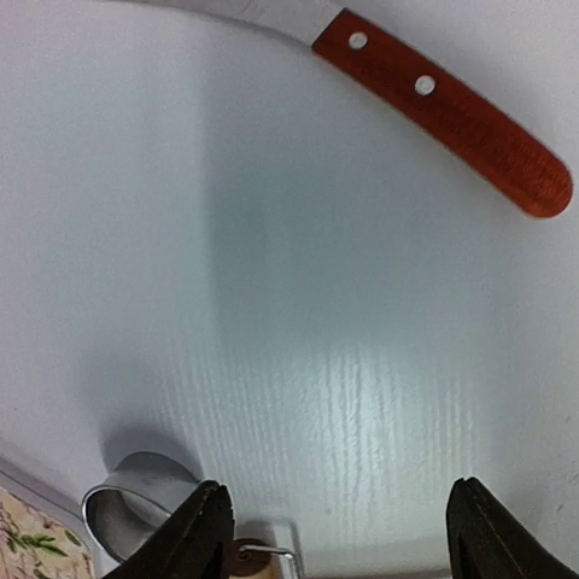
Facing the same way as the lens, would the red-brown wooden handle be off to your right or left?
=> right
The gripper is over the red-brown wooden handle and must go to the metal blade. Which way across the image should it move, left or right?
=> left
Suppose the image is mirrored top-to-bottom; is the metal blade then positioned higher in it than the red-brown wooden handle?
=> no
